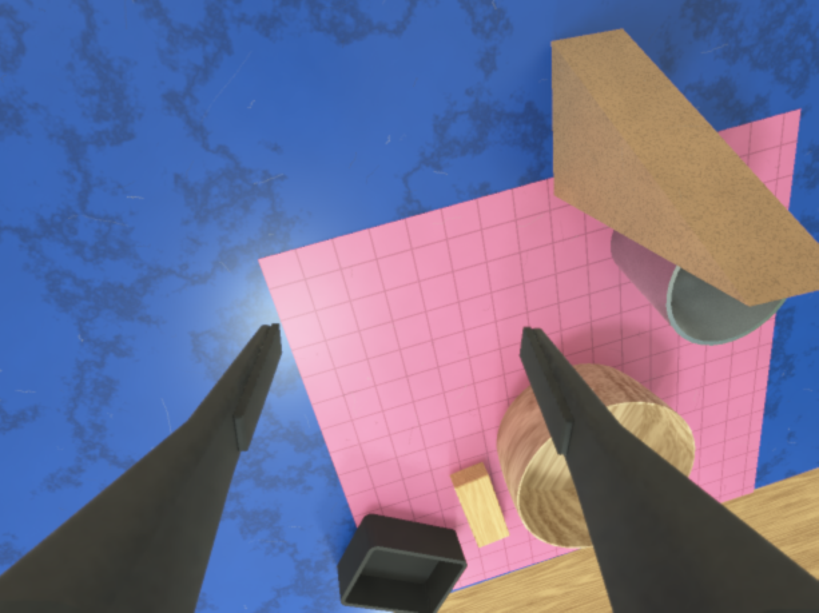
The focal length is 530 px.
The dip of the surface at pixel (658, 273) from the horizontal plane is 81°.
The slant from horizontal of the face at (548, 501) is 82°.
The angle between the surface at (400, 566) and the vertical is 90°.
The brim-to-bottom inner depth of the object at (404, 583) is 30 mm.
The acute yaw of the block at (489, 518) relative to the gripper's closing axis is 70°.
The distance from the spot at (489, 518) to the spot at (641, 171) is 330 mm.
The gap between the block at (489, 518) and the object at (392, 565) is 14 mm.
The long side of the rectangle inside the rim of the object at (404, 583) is 86 mm.
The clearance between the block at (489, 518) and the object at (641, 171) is 233 mm.
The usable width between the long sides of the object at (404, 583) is 65 mm.
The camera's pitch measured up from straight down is 29°.
